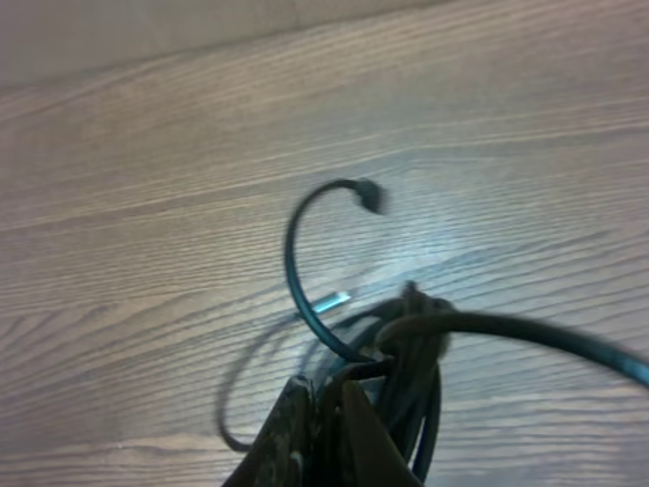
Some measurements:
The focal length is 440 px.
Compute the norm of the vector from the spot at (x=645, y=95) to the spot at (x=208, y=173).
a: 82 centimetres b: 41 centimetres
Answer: b
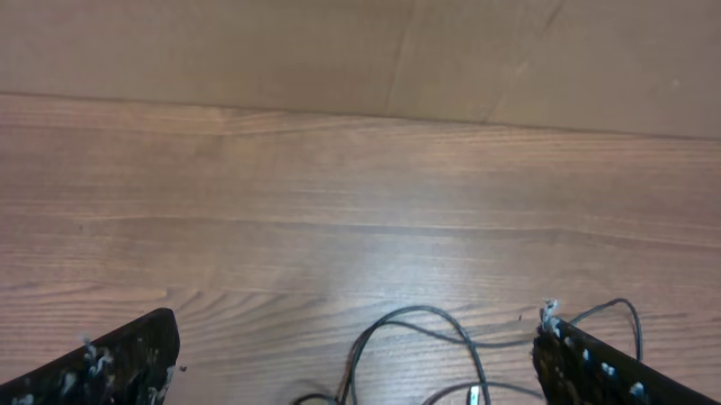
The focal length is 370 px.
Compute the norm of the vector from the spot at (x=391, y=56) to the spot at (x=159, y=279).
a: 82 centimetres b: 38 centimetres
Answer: b
